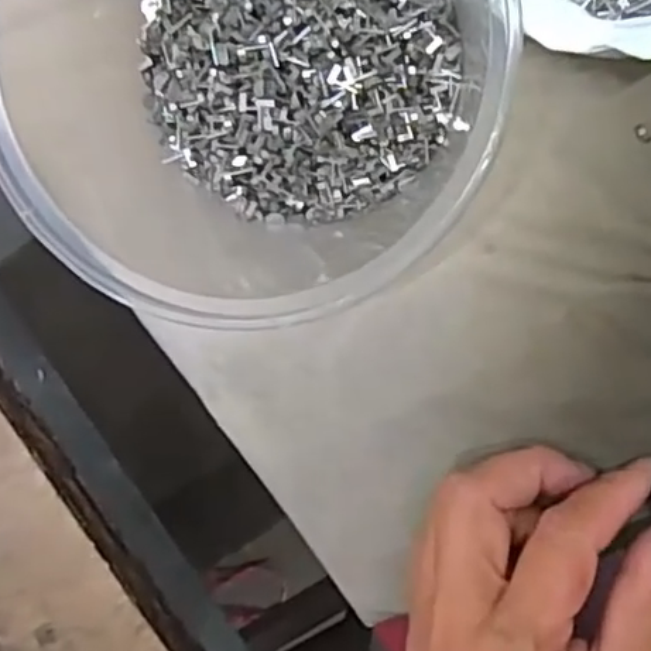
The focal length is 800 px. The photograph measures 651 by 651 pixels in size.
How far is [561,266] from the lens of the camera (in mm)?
247

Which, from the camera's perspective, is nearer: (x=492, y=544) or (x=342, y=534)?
(x=492, y=544)

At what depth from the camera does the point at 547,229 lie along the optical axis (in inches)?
9.63

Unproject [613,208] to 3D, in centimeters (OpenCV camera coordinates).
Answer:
(9.0, -3.6, 23.9)

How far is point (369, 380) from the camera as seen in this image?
27.5cm

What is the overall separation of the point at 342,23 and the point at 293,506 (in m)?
0.171

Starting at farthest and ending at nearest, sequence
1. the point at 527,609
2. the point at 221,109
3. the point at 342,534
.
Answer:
the point at 342,534 > the point at 221,109 > the point at 527,609

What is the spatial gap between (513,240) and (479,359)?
0.041 m

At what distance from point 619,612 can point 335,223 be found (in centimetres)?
14.8

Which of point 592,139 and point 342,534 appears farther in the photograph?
point 342,534

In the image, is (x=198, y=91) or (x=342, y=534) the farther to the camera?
(x=342, y=534)

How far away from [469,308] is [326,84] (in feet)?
0.279

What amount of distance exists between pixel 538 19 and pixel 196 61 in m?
0.105

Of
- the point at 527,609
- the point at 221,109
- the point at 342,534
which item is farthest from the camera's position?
the point at 342,534

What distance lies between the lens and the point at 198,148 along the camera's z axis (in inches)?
10.23

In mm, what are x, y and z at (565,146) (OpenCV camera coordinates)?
(75, -56, 239)

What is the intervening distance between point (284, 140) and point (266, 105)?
13 mm

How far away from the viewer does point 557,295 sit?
0.818 ft

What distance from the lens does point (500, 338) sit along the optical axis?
0.257 m

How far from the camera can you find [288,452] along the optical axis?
294 millimetres

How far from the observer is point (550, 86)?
237 mm

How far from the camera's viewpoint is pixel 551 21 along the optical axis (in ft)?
0.699

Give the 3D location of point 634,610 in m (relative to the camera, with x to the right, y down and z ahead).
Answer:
(0.092, 0.085, 0.239)
